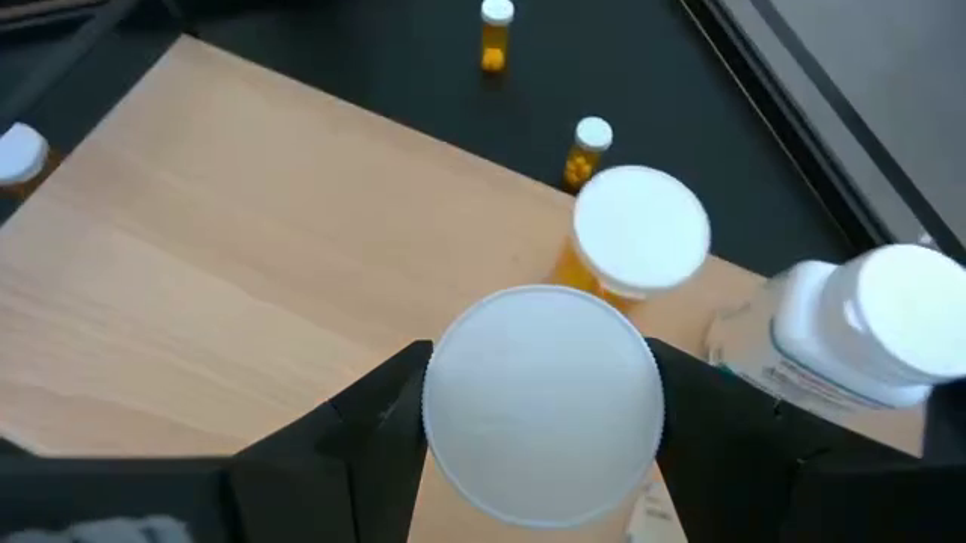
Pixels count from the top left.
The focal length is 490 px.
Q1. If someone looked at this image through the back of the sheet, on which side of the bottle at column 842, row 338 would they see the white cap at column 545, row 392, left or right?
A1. right

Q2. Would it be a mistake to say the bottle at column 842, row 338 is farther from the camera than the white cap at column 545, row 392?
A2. no

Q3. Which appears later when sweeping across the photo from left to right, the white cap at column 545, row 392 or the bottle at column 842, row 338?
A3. the bottle

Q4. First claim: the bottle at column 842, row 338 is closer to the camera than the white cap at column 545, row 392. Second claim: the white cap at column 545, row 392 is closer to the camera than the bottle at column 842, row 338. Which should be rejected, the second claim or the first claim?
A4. the first claim

